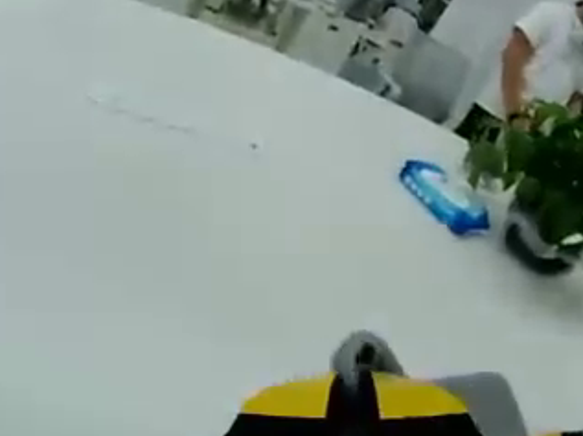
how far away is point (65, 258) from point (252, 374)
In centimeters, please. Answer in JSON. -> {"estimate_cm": 17}
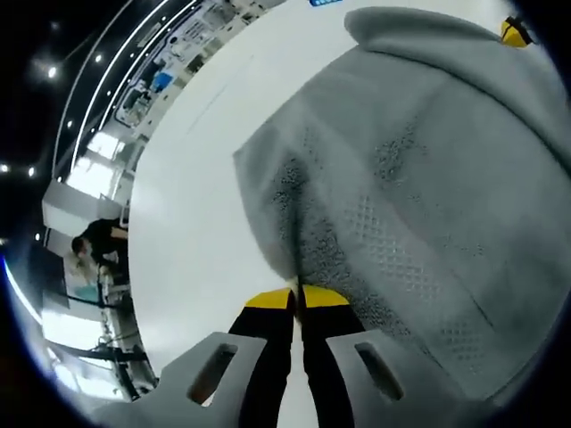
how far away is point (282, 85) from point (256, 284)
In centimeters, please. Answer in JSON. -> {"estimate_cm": 24}
